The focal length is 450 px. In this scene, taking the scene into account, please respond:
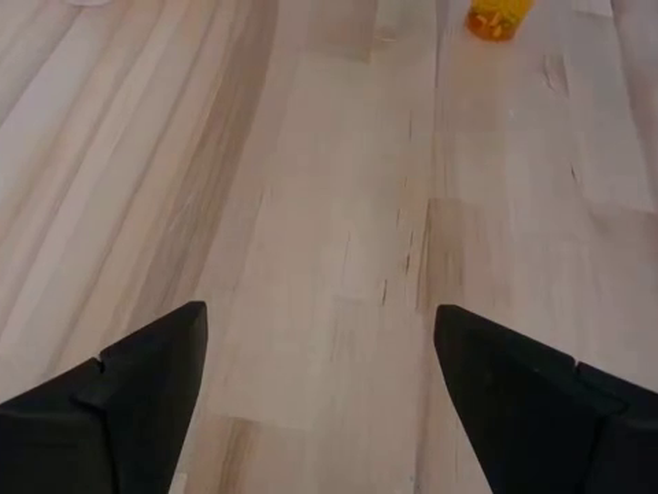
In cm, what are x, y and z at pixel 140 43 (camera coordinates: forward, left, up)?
(29.5, 13.0, 14.1)

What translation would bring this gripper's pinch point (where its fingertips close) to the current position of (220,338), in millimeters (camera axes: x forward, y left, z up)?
(97, 52, -23)

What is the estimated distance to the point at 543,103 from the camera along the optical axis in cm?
31.3

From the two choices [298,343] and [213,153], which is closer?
[298,343]

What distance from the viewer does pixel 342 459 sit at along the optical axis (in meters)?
0.19

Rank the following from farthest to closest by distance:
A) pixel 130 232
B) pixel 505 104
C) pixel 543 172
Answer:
pixel 505 104 > pixel 543 172 > pixel 130 232

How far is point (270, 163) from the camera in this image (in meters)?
0.26

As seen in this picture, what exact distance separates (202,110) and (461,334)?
0.23m

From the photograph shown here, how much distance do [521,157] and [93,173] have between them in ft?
0.84

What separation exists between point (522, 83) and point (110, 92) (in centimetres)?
27.8

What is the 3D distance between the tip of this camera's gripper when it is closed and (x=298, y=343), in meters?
0.10

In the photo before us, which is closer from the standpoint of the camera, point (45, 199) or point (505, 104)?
point (45, 199)

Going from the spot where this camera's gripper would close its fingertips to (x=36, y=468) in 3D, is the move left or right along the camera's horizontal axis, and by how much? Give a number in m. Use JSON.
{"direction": "left", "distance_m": 0.030}

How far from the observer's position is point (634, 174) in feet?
0.95

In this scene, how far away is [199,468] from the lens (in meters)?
0.18

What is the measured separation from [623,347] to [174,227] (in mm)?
237

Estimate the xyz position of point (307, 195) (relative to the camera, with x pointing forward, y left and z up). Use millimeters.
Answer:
(252, 13, 29)

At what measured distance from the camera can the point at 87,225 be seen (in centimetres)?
22.4

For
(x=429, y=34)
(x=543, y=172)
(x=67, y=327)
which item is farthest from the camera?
(x=429, y=34)

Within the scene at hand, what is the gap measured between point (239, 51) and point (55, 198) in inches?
6.18

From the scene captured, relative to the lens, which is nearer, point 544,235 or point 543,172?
point 544,235

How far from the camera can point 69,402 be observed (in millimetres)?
57

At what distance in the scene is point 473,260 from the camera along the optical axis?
24.7cm

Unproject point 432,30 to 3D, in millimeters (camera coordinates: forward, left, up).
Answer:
(338, -76, 161)

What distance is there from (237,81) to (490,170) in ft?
0.56

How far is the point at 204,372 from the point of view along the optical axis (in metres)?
0.20

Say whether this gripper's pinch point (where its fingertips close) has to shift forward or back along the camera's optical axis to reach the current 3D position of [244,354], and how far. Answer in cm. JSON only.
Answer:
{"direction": "forward", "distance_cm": 9.5}
